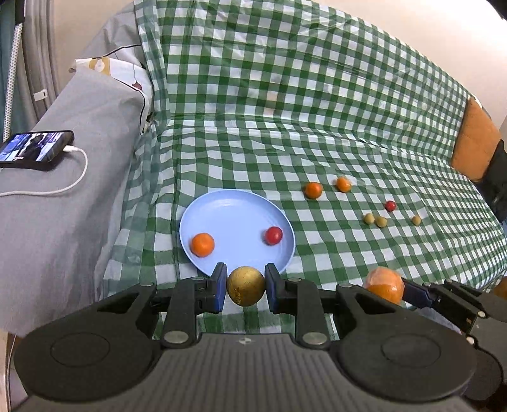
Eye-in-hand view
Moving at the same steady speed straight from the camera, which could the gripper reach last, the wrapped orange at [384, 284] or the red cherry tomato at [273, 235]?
The red cherry tomato
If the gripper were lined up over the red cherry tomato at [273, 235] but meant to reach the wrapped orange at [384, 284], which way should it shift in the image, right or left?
Right
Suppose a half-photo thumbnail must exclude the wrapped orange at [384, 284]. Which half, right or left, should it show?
Left
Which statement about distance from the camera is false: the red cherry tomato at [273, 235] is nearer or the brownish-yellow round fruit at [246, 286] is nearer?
The red cherry tomato is nearer
